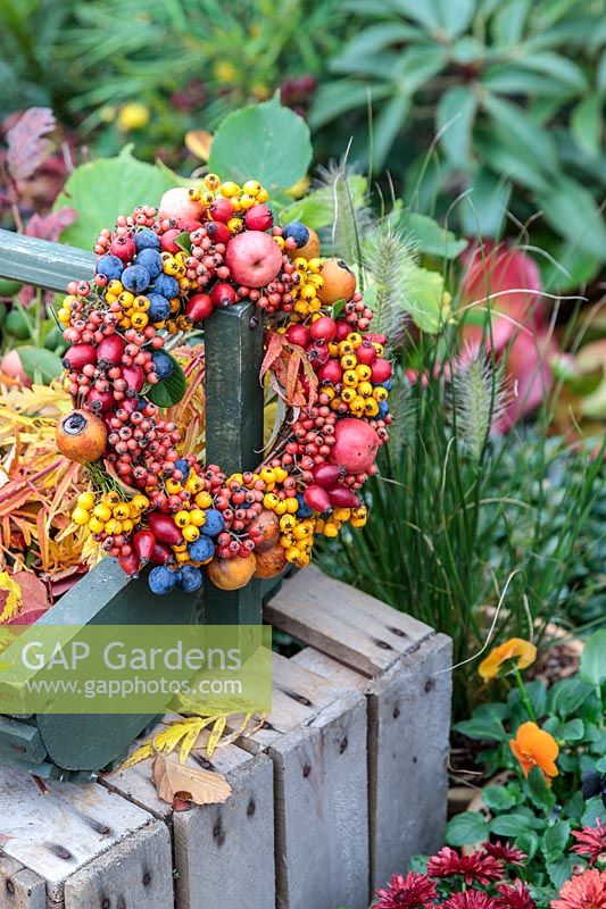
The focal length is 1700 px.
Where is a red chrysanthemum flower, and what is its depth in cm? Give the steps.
Location: (465, 866)
Edges: (428, 861), (503, 870)
Span in pixels = sqrt((503 - 428)**2 + (870 - 861)**2) = 76 px
Real span ~ 4.8 cm
Distance = focal length * real span / span in pixels = 1700 * 4.8 / 76 = 107.4 cm
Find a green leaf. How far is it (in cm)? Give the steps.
Location: (110, 193)
Edges: (61, 233), (166, 167)
Span in pixels = sqrt((166 - 61)**2 + (233 - 167)**2) = 124 px
Real span ~ 9.7 cm
Distance = focal length * real span / span in pixels = 1700 * 9.7 / 124 = 133.0 cm
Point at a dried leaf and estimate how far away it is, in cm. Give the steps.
Location: (188, 783)
Edges: (151, 773), (230, 794)
Span in pixels = sqrt((230 - 151)**2 + (794 - 773)**2) = 82 px
Real span ~ 5.0 cm
Distance = focal length * real span / span in pixels = 1700 * 5.0 / 82 = 103.7 cm
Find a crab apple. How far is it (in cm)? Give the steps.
Location: (254, 258)
Edges: (235, 235), (271, 281)
Span in pixels = sqrt((271 - 235)**2 + (281 - 235)**2) = 58 px
Real span ~ 3.4 cm
Distance = focal length * real span / span in pixels = 1700 * 3.4 / 58 = 99.7 cm
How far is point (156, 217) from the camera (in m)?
1.004
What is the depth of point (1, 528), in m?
1.100
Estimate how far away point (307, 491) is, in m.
1.044
